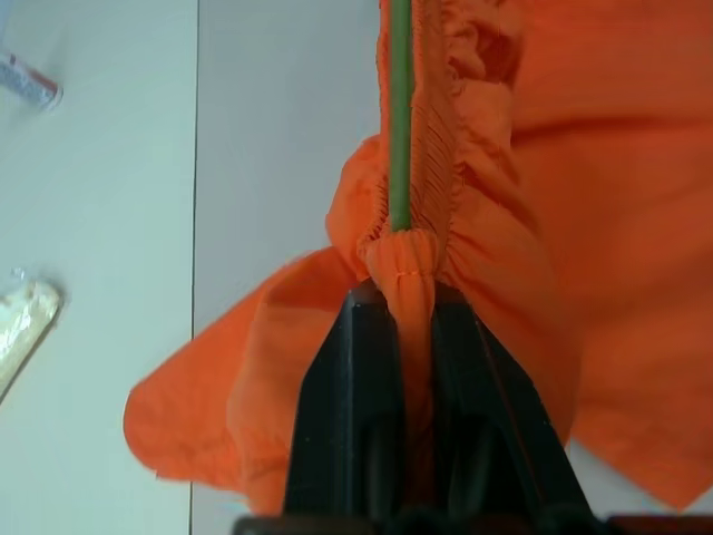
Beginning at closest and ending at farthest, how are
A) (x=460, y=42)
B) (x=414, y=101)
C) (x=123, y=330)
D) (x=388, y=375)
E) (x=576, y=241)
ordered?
(x=388, y=375), (x=414, y=101), (x=460, y=42), (x=576, y=241), (x=123, y=330)

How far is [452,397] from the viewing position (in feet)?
0.207

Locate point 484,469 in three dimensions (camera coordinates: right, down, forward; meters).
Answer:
(0.018, 0.029, 0.062)

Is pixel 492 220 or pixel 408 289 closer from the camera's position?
pixel 408 289

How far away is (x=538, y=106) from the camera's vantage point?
9.02 inches

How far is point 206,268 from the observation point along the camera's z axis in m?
0.324

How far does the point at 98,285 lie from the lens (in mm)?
370

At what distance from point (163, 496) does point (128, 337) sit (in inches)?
4.81

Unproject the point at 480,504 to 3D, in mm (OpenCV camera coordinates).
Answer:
(18, 34, 62)

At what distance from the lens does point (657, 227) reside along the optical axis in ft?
0.633

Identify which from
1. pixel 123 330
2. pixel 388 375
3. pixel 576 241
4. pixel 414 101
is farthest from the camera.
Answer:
pixel 123 330

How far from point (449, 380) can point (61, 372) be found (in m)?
0.388

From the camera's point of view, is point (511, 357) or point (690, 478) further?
point (690, 478)

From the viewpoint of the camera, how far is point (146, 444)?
25.3 cm

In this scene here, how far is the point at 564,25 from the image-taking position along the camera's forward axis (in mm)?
248

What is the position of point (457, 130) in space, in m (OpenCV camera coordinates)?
(0.028, -0.038, 0.124)

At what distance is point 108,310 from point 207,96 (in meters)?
0.206

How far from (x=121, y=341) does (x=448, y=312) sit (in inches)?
12.98

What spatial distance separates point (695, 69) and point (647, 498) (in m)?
0.200

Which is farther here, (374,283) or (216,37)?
(216,37)

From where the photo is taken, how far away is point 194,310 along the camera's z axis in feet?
1.034

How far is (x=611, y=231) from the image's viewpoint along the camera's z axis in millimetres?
199

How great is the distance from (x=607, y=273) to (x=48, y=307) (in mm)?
418
